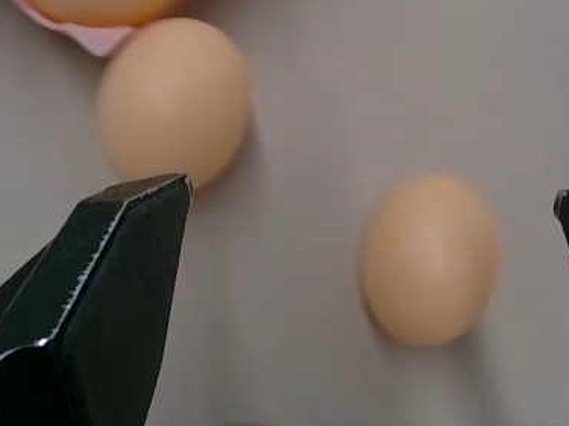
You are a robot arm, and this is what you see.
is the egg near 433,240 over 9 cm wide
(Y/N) N
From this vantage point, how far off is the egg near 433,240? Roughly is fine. 16 cm
